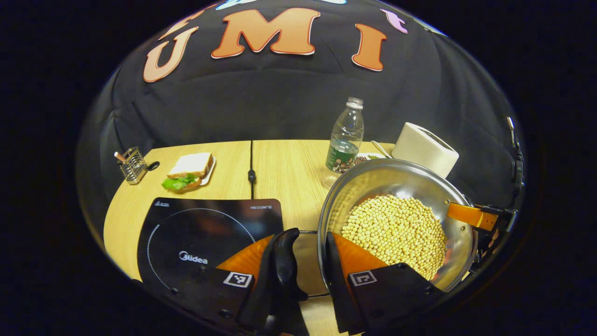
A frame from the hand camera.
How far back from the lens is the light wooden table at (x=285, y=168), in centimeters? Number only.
36.6
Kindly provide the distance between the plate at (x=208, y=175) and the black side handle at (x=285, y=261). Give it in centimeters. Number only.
30.6
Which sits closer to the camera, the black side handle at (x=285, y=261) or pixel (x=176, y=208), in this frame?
black side handle at (x=285, y=261)
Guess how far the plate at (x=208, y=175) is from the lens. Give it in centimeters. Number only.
30.8
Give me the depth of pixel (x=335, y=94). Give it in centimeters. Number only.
47.6
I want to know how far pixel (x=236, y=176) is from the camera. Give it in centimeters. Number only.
32.3
